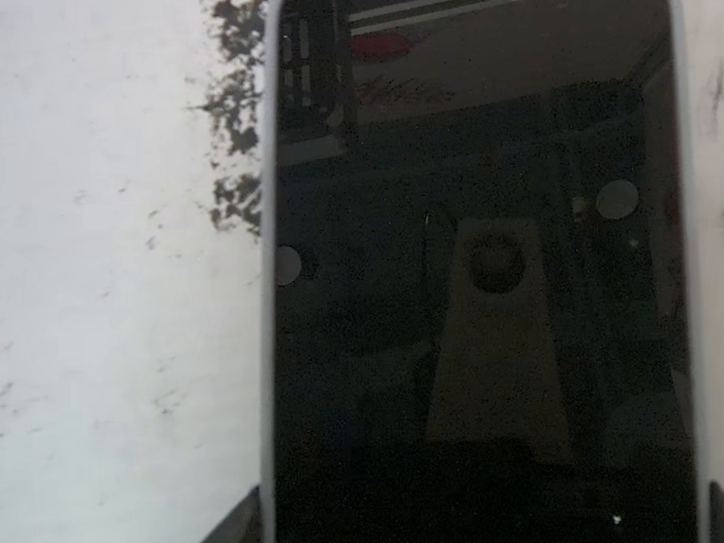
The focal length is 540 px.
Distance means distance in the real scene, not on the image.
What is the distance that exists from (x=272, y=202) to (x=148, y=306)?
0.03 metres

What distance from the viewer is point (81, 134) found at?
0.12m

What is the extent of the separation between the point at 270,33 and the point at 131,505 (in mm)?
85

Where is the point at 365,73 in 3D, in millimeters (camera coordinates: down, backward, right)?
(-33, -95, 1)

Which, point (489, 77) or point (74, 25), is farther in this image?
point (74, 25)

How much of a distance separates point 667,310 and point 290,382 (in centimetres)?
6.6

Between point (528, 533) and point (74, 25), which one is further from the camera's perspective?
point (74, 25)

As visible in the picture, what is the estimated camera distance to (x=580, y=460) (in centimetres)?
8.8

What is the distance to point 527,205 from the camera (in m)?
0.09

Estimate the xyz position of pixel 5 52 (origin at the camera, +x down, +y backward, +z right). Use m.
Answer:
(-0.042, -0.123, -0.069)

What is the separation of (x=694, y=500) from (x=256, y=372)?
0.266 feet

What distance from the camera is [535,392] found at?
8.9cm

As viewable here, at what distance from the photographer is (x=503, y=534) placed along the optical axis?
0.09 meters

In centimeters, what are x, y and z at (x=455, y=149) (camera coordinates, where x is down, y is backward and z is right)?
(-2.0, -9.2, 1.7)

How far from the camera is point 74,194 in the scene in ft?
0.39

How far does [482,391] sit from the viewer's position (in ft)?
0.30

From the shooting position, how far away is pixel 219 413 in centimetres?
11.2

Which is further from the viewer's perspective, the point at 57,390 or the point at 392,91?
the point at 57,390

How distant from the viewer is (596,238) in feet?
0.28

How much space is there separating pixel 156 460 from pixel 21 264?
0.04 metres

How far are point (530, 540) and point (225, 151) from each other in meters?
0.09
